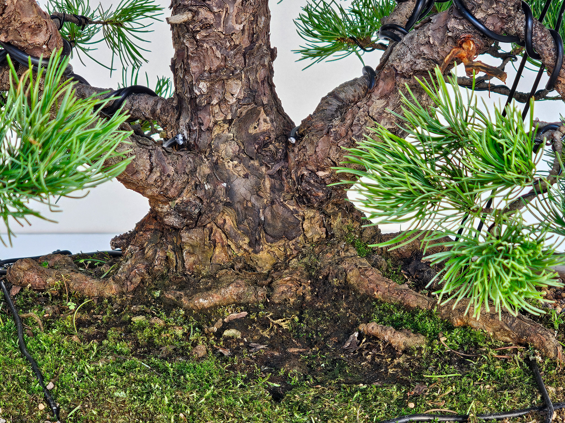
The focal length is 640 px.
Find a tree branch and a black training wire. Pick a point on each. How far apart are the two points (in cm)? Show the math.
Tree branch: pixel (139, 105), depth ≈ 36.0 cm
Black training wire: pixel (124, 97), depth ≈ 33.0 cm
Offset across the image ≈ 0.1 cm
Depth offset = 36.0 - 33.0 = 3.0 cm
Total distance = √(offset across the image² + depth offset²) = √(0.1² + 3.0²) = 3.0 cm
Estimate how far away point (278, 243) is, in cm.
34.9
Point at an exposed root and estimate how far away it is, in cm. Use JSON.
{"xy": [57, 275], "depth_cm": 33.6}
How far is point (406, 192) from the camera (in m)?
0.255
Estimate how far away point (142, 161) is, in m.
0.307
